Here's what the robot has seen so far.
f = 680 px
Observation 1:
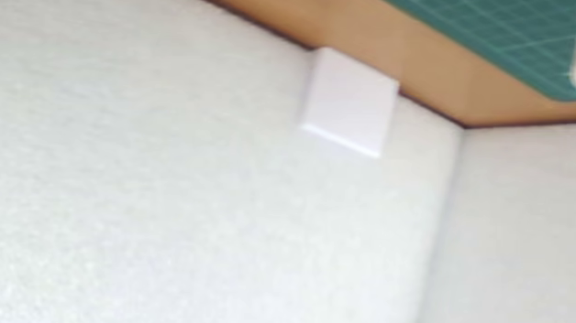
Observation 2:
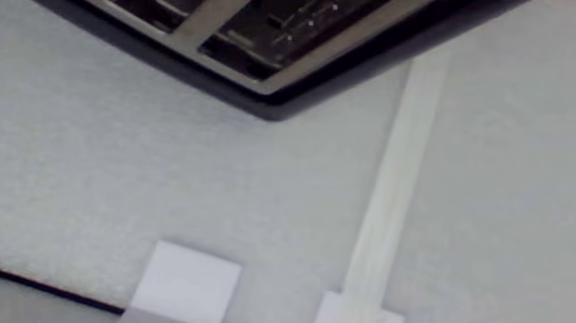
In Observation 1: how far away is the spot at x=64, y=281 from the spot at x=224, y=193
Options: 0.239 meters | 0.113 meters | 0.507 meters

0.113 meters

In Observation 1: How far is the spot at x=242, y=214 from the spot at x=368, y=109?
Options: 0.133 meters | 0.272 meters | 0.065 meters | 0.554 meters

0.133 meters

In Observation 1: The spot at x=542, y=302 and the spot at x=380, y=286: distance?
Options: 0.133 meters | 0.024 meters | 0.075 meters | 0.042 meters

0.133 meters

